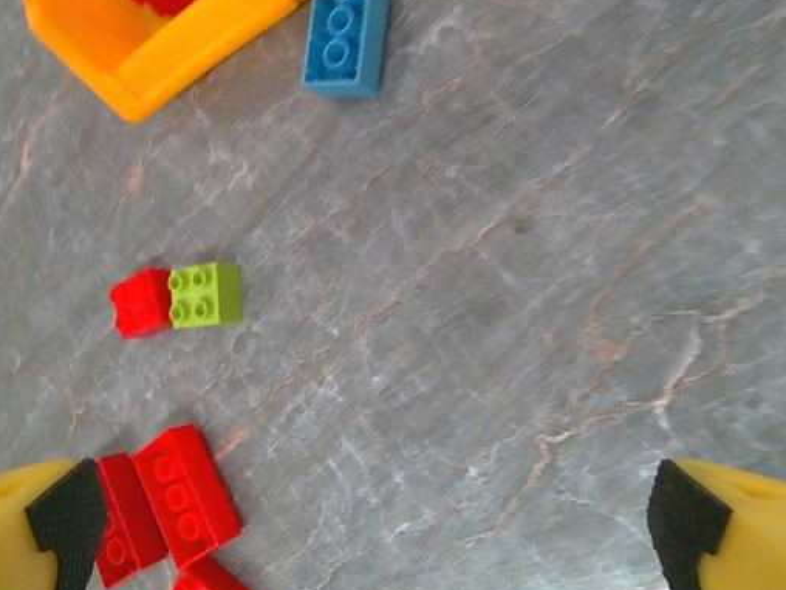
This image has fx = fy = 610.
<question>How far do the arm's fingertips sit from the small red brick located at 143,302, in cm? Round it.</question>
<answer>about 27 cm</answer>
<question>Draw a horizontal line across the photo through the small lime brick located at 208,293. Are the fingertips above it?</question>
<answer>no</answer>
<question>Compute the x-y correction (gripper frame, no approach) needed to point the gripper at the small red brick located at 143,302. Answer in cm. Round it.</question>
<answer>13 cm left, then 9 cm down</answer>
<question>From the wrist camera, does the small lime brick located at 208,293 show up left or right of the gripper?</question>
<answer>left</answer>
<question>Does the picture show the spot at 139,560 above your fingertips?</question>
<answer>no</answer>
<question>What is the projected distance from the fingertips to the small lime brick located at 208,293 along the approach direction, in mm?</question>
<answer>about 206 mm</answer>
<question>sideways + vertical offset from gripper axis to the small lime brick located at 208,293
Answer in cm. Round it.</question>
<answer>9 cm left, then 8 cm down</answer>
